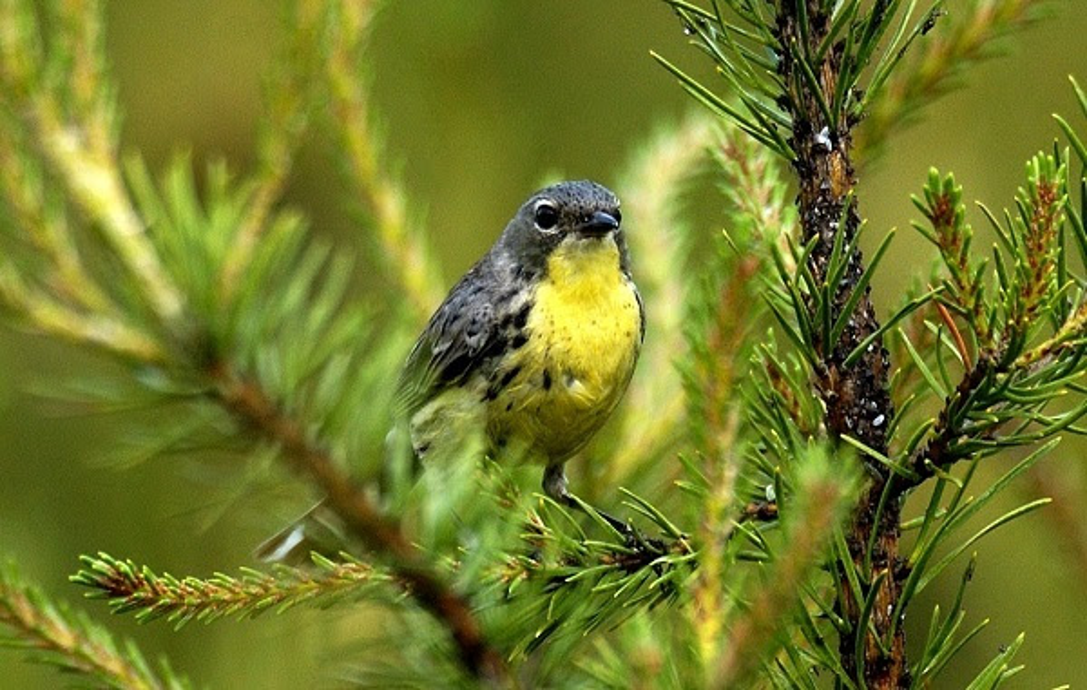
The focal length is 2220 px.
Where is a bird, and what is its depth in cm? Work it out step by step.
Position in the image: (519, 350)
Edge pixels: (279, 560), (620, 212)
Apparent size = √((620 - 279)² + (560 - 212)²) = 487 px
Actual size ≈ 11.5 cm
Distance from the camera = focal length · actual size / apparent size = 2220 · 11.5 / 487 = 52.4 cm
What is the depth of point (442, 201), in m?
0.650
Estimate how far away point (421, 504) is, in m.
0.297
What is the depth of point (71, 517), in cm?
59.1
